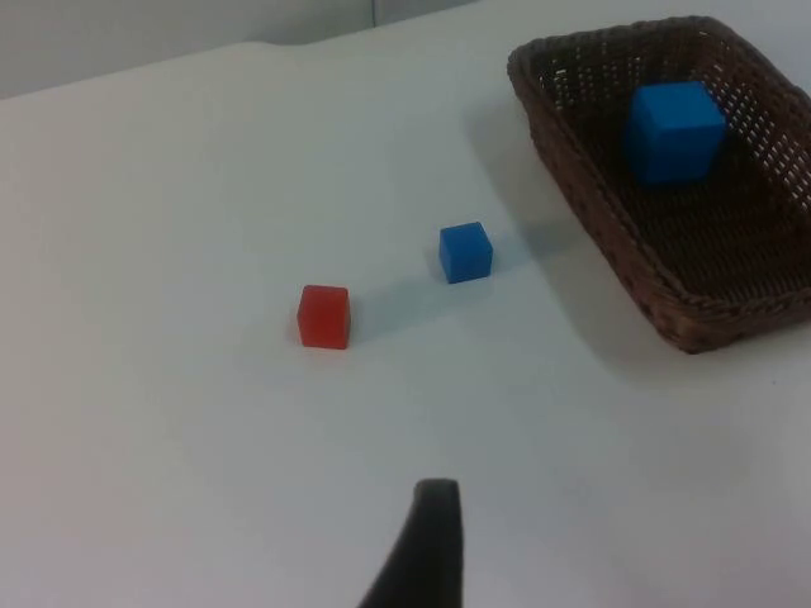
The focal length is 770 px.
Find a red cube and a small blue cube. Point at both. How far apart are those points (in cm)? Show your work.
Red cube: at (322, 316), depth ≈ 47.9 cm
Small blue cube: at (677, 126), depth ≈ 53.5 cm
Gap across the image ≈ 27.0 cm
Depth gap = 53.5 - 47.9 = 5.6 cm
Total distance = sqrt(gap across the image^2 + depth gap^2) = sqrt(27.0^2 + 5.6^2) = 27.6 cm
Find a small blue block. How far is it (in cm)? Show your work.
Pixel: (465, 250)
Edges: (460, 226), (471, 279)
Span in the image = sqrt((471 - 460)^2 + (279 - 226)^2) = 54 px
Real span ≈ 3.7 cm
Distance = focal length * real span / span in the image = 770 * 3.7 / 54 = 52.8 cm
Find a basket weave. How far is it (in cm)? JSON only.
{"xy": [711, 256], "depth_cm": 53.4}
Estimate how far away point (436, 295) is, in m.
0.528
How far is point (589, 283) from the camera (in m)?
0.535
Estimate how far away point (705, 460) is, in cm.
44.5
